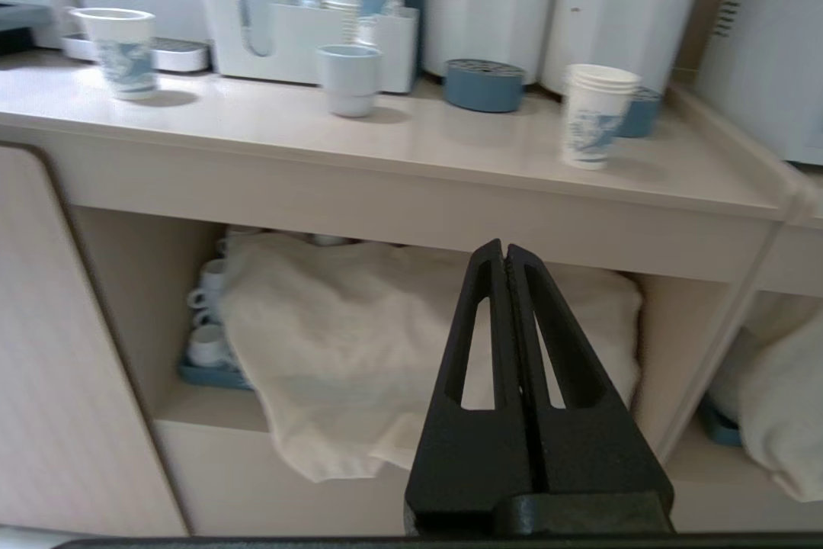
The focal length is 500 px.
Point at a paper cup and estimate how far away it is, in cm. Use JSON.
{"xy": [601, 86], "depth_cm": 50.7}
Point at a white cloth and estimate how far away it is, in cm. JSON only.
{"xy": [337, 311], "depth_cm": 81.6}
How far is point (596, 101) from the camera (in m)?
0.516
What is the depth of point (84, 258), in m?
0.620
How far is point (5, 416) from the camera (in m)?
0.792
